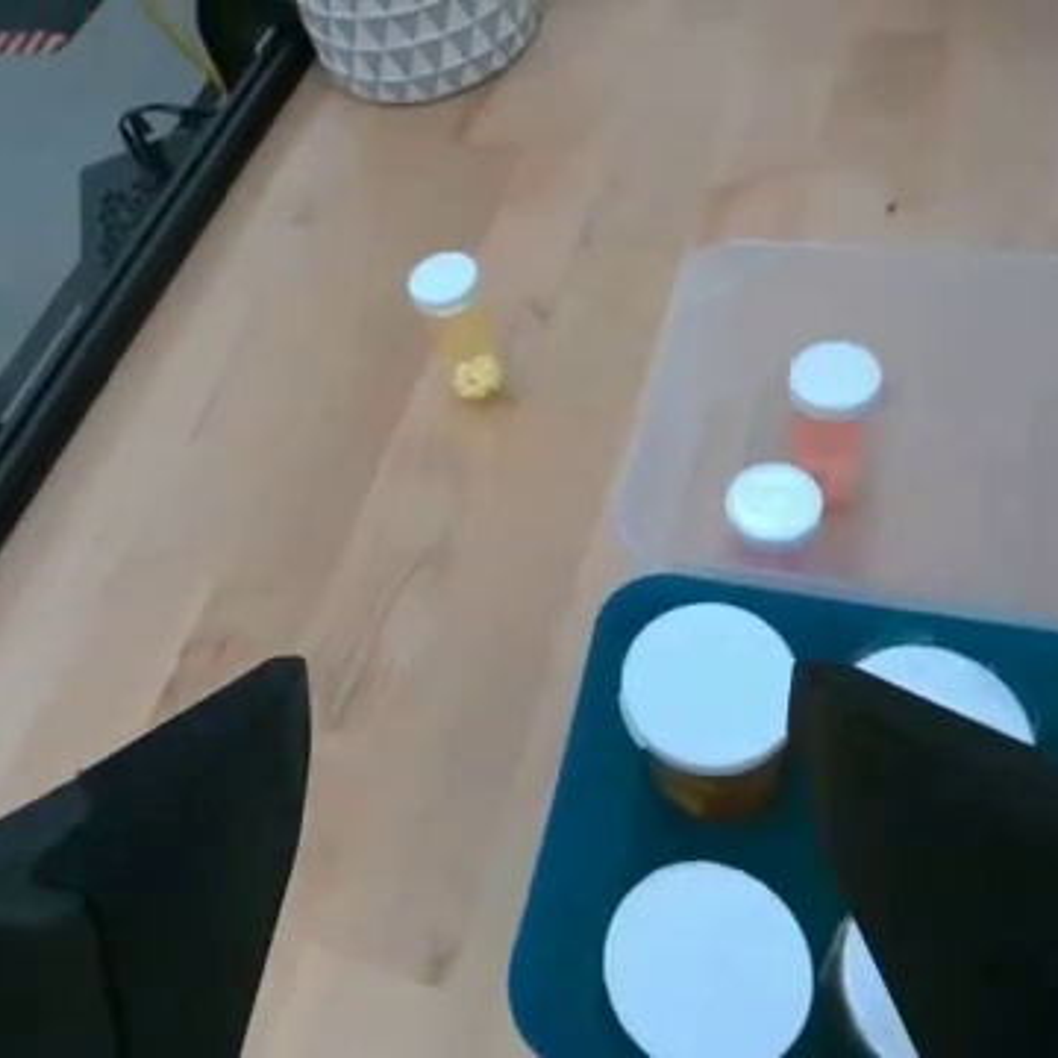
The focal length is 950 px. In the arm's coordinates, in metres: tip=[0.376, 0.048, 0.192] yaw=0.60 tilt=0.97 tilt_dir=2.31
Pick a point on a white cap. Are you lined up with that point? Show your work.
White cap: at (706, 941)
Spot straight below the gripper: (634, 941)
Offset right in the image ~ 0.016 m
Offset up in the image ~ -0.001 m
Image right, in the arm's axes = (cos(yaw), sin(yaw)) = (cos(0.60), sin(0.60)) = (0.825, 0.565)
Image up, in the arm's axes = (-sin(yaw), cos(yaw)) = (-0.565, 0.825)
Move = offset right * image right + offset up * image up = 0.016 * (0.825, 0.565) + (-0.001) * (-0.565, 0.825) = (0.014, 0.008) m
New position = tip + move = (0.376, 0.048) + (0.014, 0.008) = (0.390, 0.056) m
Distance to move = sqrt(0.014**2 + 0.008**2) = 0.016 m
Lined up (within 0.02 m)? 0.016 < 0.02, so yes
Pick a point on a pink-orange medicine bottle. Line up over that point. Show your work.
Pink-orange medicine bottle: at (836, 377)
Spot straight below the gripper: (634, 941)
Offset right in the image ~ 0.077 m
Offset up in the image ~ 0.155 m
Image right, in the arm's axes = (cos(yaw), sin(yaw)) = (cos(0.60), sin(0.60)) = (0.825, 0.565)
Image up, in the arm's axes = (-sin(yaw), cos(yaw)) = (-0.565, 0.825)
Move = offset right * image right + offset up * image up = 0.077 * (0.825, 0.565) + 0.155 * (-0.565, 0.825) = (-0.024, 0.171) m
New position = tip + move = (0.376, 0.048) + (-0.024, 0.171) = (0.352, 0.219) m
Distance to move = sqrt((-0.024)**2 + 0.171**2) = 0.173 m
Already lined up (within 0.02 m)? 0.173 >= 0.02, so no
